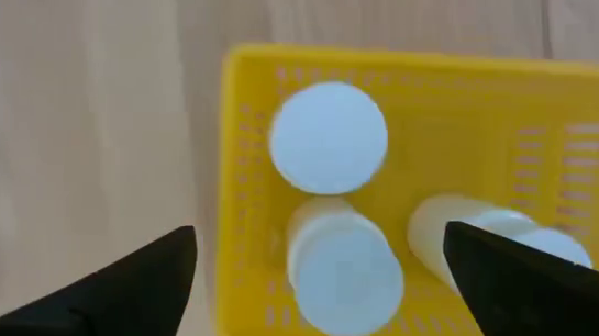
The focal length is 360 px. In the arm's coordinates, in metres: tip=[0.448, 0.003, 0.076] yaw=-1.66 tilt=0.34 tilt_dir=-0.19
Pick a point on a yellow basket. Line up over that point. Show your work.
Yellow basket: pixel (392, 193)
Going straight down, the gripper lands at: (315, 231)
Error right in the picture ≈ 0.050 m
Error up in the picture ≈ 0.007 m
Picture right, in the arm's axes = (cos(yaw), sin(yaw)) = (cos(-1.66), sin(-1.66)) = (-0.089, -0.996)
Picture up, in the arm's axes = (-sin(yaw), cos(yaw)) = (0.996, -0.089)
Move = error right × picture right + error up × picture up = 0.050 × (-0.089, -0.996) + 0.007 × (0.996, -0.089) = (0.003, -0.050) m
Target = tip + move = (0.448, 0.003) + (0.003, -0.050) = (0.451, -0.047) m
Length of the move = √(0.003² + (-0.050)²) = 0.050 m
Already lined up (within 0.02 m)? 0.050 ≥ 0.02, so no
